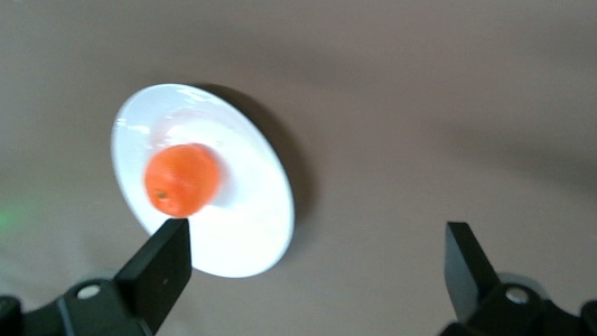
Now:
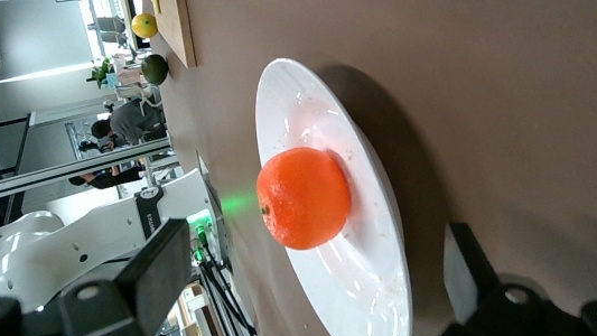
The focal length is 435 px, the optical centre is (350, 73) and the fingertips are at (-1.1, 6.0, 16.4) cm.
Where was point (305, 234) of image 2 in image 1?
[195, 204]
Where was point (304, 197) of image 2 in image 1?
[194, 178]
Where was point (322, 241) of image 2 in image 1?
[203, 205]
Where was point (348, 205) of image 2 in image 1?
[220, 177]
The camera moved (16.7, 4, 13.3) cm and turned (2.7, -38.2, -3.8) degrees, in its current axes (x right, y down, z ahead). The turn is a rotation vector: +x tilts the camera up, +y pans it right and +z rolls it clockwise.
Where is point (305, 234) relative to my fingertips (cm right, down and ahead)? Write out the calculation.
Match in image 1: (195, 204)
Lens distortion: small
With the camera's turn undone = (195, 204) rotated by (-2.7, 38.2, 3.8) degrees = (487, 225)
Parallax in x = 487 − 305 = 182 px
Pixels from centre = 487 − 350 = 137 px
Depth = (focal length × move right − pixels from centre × move ahead) ÷ parallax = (435 × 16.7 − 137 × 13.3) ÷ 182 = (7264.5 − 1822.1) ÷ 182 = 5442.4 ÷ 182 = 29.9 cm
Right of the camera = (x − centre x) × depth ÷ focal length = (305 − 350) × 29.9 ÷ 435 = -3.1 cm
Down from the camera = (y − centre y) × depth ÷ focal length = (234 − 73) × 29.9 ÷ 435 = 11.1 cm
Offset = (right, down, depth) − fingertips = (-3.1, 11.1, 29.9) − (-1.1, 6.0, 16.4) = (-2.0, 5.1, 13.5) cm
Would the fingertips close on that exact spot? no
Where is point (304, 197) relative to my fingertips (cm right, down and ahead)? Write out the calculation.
Match in image 1: (194, 178)
Lens distortion: small
With the camera's turn undone = (194, 178) rotated by (-2.7, 38.2, 3.8) degrees = (488, 198)
Parallax in x = 488 − 304 = 184 px
Pixels from centre = 488 − 350 = 138 px
Depth = (focal length × move right − pixels from centre × move ahead) ÷ parallax = (435 × 16.7 − 138 × 13.3) ÷ 184 = (7264.5 − 1835.4) ÷ 184 = 5429.1 ÷ 184 = 29.5 cm
Right of the camera = (x − centre x) × depth ÷ focal length = (304 − 350) × 29.5 ÷ 435 = -3.1 cm
Down from the camera = (y − centre y) × depth ÷ focal length = (197 − 73) × 29.5 ÷ 435 = 8.4 cm
Offset = (right, down, depth) − fingertips = (-3.1, 8.4, 29.5) − (-1.1, 6.0, 16.4) = (-2.0, 2.4, 13.1) cm
Would the fingertips close on that exact spot? no
